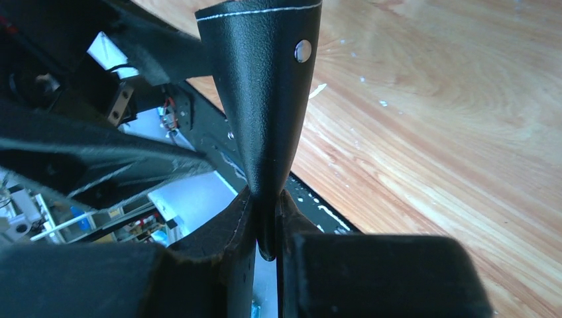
What's the distance from my viewpoint to the spot at (x=136, y=91), in mm? Roughly is fine.
=> 472
Between the spot at (x=274, y=287) and the spot at (x=456, y=93), what's closest to the camera?
=> spot at (x=274, y=287)
The spot at (x=354, y=138) is how far from the spot at (x=109, y=18), in mm? Roughly is fine.
=> 208
Need to know if the spot at (x=109, y=18) is further from the camera than the spot at (x=329, y=187).
=> No.
Between the spot at (x=438, y=145) and the spot at (x=354, y=138), what's closest to the camera?
=> spot at (x=438, y=145)
